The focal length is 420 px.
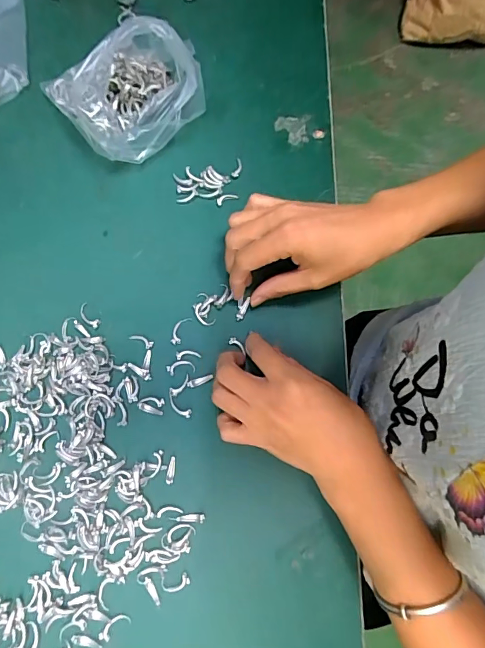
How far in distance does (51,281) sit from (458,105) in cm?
142.0

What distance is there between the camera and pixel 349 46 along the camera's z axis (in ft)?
4.54

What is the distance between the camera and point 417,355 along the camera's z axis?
0.27m

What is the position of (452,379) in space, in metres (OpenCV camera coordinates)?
(0.109, 0.032, 0.229)

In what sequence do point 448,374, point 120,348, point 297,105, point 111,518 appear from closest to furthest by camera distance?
point 448,374, point 111,518, point 120,348, point 297,105

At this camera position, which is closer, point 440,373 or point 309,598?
point 440,373

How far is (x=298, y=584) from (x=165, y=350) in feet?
0.67

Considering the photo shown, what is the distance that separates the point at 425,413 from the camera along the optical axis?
0.26 m

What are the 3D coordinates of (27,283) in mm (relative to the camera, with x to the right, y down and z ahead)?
(-184, -31, 348)

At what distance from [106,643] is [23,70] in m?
0.49

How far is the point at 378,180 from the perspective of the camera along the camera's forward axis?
1281mm

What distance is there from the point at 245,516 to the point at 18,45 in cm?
47.6

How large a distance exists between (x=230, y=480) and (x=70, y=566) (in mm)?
133

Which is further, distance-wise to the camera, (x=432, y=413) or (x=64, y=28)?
(x=64, y=28)

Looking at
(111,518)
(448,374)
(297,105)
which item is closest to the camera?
(448,374)

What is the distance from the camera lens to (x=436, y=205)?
12.82 inches

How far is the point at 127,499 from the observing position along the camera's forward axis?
0.31 m

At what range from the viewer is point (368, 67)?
4.554 ft

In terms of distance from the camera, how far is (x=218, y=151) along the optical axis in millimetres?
395

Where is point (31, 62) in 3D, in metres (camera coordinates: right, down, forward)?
(-0.205, -0.246, 0.411)

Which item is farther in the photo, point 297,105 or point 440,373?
point 297,105

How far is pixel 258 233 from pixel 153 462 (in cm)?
19.1

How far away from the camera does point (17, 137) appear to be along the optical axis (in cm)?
38.6
